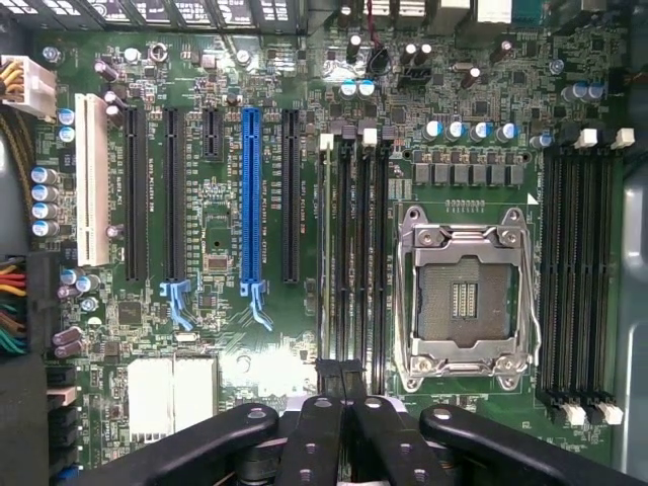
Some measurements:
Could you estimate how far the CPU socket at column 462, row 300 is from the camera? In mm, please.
~220 mm
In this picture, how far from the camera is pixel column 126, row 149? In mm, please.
~206 mm
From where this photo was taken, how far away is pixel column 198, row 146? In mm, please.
~214 mm
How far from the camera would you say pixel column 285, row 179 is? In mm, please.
~208 mm
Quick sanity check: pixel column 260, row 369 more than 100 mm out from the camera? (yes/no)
yes
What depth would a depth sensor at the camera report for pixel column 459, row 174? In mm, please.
~213 mm
